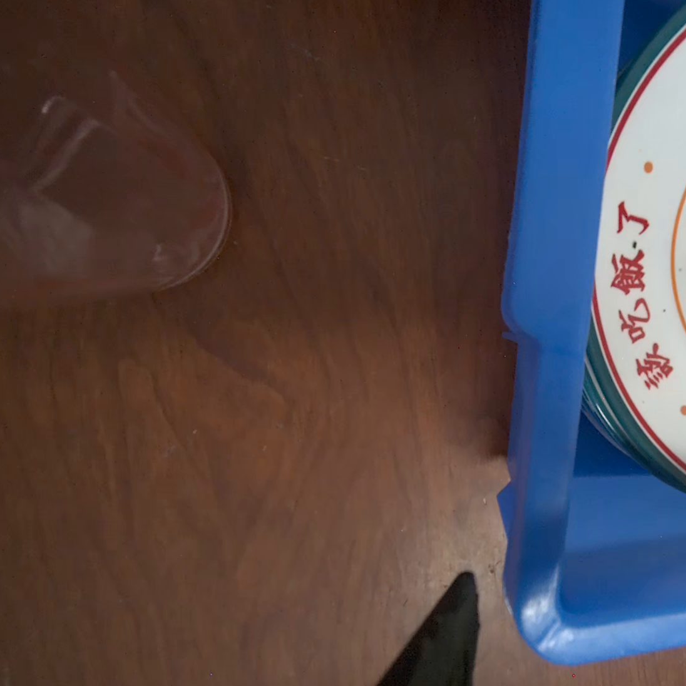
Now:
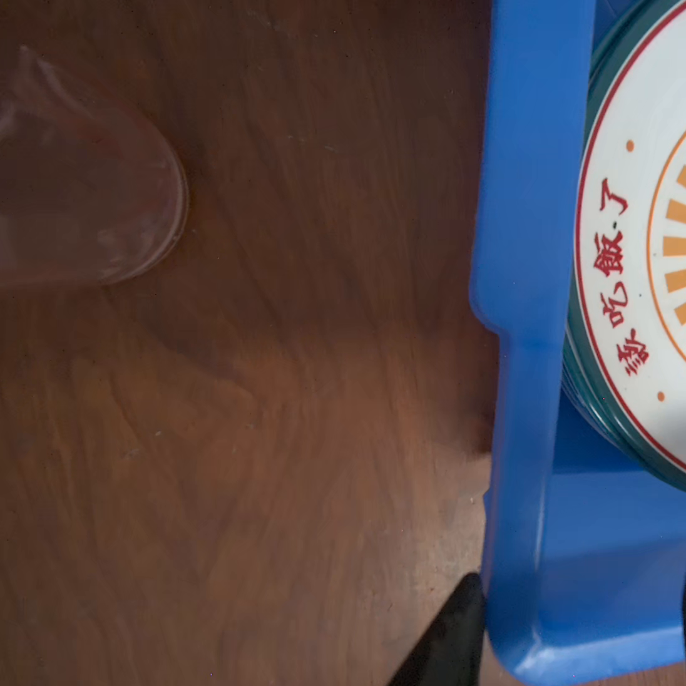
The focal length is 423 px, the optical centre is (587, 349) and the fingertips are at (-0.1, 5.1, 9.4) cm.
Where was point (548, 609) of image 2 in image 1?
[568, 594]
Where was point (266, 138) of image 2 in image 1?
[304, 158]
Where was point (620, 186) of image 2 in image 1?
[639, 207]
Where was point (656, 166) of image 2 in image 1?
[679, 182]
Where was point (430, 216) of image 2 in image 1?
[452, 232]
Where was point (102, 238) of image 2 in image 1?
[158, 248]
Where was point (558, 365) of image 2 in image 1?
[581, 373]
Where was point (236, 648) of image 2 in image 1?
[259, 638]
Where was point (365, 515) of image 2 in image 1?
[384, 513]
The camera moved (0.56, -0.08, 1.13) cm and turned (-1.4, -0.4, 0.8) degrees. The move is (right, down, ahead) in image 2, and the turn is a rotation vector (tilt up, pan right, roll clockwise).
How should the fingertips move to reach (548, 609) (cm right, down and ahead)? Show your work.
In image 1: (568, 594)
Lens distortion: small
Corrected for the turn = (568, 594) rotated by (1.4, 0.4, -0.8) degrees = (575, 581)
Parallax in y = 581 − 609 = -28 px
Pixels from centre = 581 − 349 = 232 px
Depth = (focal length × move down − pixels from centre × move ahead) / parallax = (423 × (-0.08) − 232 × 1.13) / (-28) = (-33.84 − 262.16) / (-28) = -296 / (-28) = 10.6 cm
Right of the camera ≈ -1.0 cm
Down from the camera ≈ 6.1 cm
From the fingertips = (right, down, depth) − fingertips = (-1.0, 6.1, 10.6) − (-0.1, 5.1, 9.4) = (-0.9, 1.0, 1.2) cm
Between the fingers? maybe
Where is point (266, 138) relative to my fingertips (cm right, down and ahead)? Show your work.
In image 1: (304, 158)
Lens distortion: small
Corrected for the turn = (304, 158) rotated by (1.4, 0.4, -0.8) degrees = (302, 150)
Parallax in x = 302 − 266 = 36 px
Pixels from centre = 302 − 587 = -285 px
Depth = (focal length × move right − pixels from centre × move ahead) / parallax = (423 × 0.56 − (-285) × 1.13) / 36 = (236.88 − (-322.05)) / 36 = 558.93 / 36 = 15.5 cm
Right of the camera ≈ -11.8 cm
Down from the camera ≈ -7.3 cm
From the fingertips = (right, down, depth) − fingertips = (-11.8, -7.3, 15.5) − (-0.1, 5.1, 9.4) = (-11.7, -12.4, 6.1) cm
Between the fingers? no
